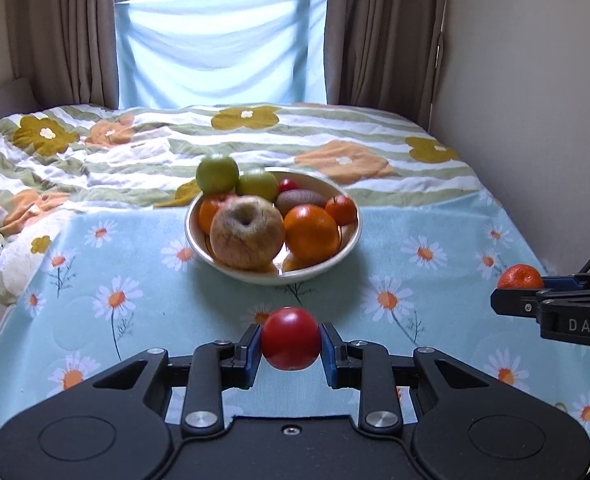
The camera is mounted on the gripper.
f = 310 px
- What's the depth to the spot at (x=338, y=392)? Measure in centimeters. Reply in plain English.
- The camera is 23.2 cm from the spot at (x=338, y=392).
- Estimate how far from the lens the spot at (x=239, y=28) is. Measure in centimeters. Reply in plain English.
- The spot at (x=239, y=28) sits about 128.1 cm away.
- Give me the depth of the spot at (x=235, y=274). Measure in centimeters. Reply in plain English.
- About 27.9 cm from the camera.
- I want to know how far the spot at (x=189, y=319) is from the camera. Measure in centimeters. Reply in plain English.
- 27.8 cm from the camera.
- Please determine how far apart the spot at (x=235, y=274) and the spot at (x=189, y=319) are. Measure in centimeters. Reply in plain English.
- It comes to 6.6 cm.
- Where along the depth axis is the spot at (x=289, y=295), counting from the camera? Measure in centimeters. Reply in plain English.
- Maybe 30.7 cm.
